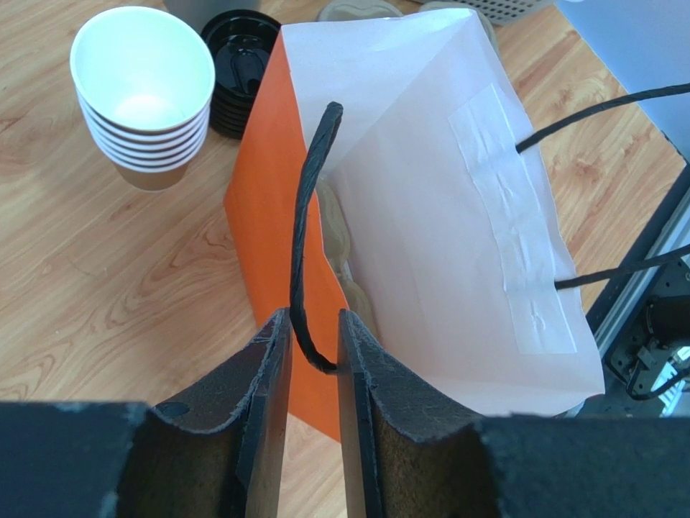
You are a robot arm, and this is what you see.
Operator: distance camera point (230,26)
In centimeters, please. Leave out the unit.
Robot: 40
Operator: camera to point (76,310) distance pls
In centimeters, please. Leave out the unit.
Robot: 39
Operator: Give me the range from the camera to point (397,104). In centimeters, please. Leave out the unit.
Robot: 30
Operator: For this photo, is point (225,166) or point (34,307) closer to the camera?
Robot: point (34,307)
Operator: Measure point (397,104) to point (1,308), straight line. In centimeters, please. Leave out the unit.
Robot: 36
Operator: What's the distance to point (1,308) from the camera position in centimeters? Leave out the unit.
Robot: 37
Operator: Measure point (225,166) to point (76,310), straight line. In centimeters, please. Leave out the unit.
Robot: 19
